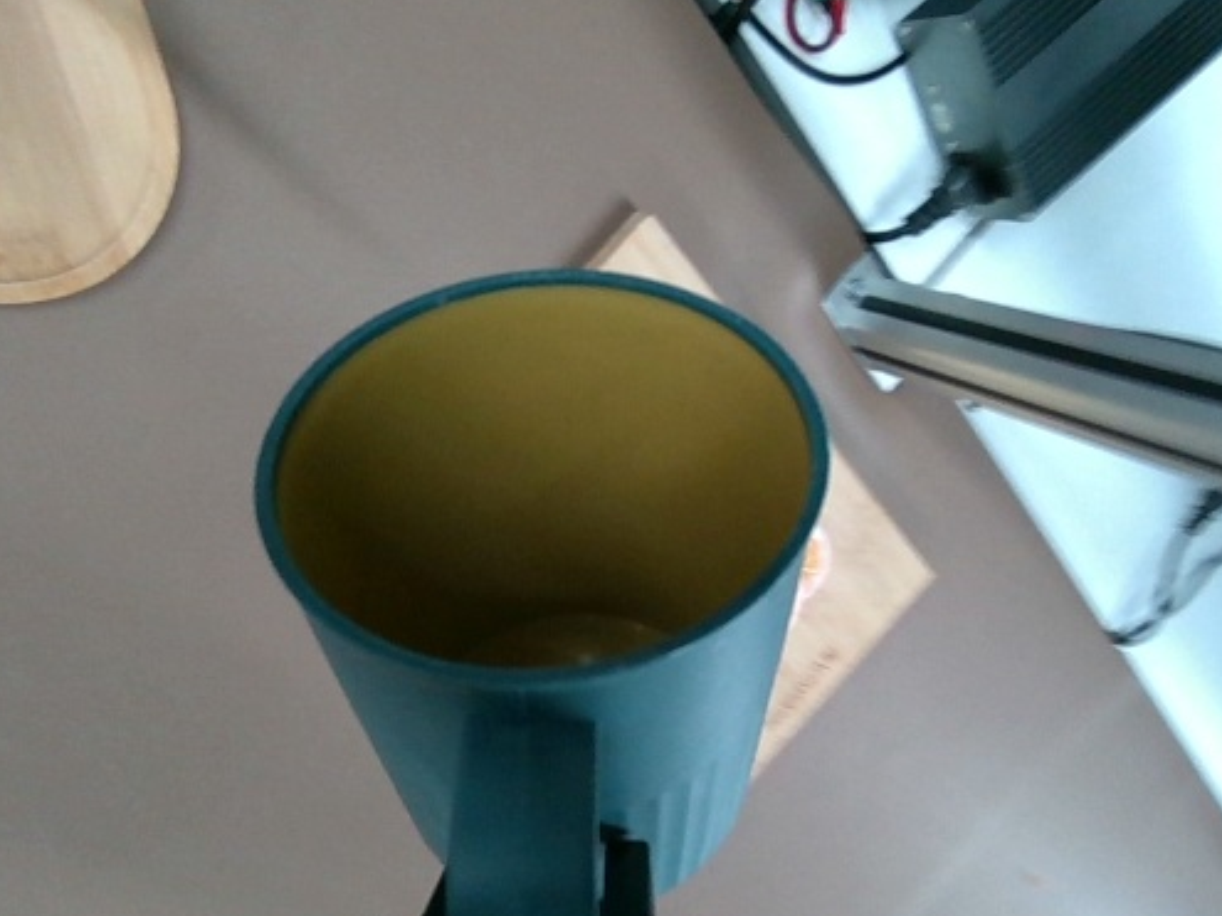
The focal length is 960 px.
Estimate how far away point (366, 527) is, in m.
0.17
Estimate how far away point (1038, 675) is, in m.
0.78
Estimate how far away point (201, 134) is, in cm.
38.7
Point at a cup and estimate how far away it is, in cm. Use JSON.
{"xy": [541, 490], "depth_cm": 19.6}
